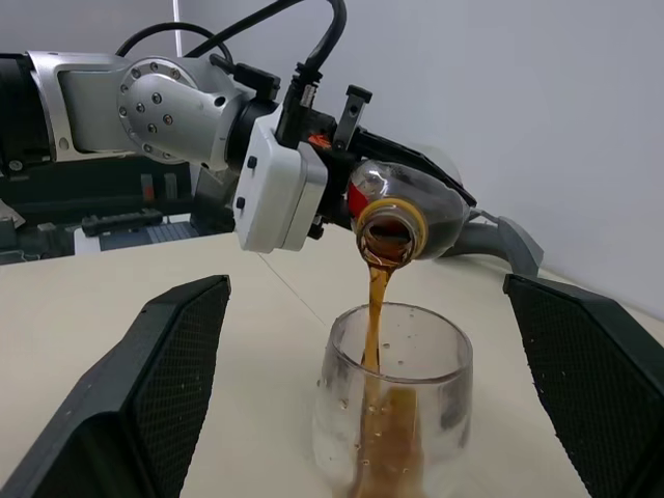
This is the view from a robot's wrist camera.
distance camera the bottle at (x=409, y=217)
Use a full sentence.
The bottle at (x=409, y=217) appears at a camera distance of 17.0 cm.
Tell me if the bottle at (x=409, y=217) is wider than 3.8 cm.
yes
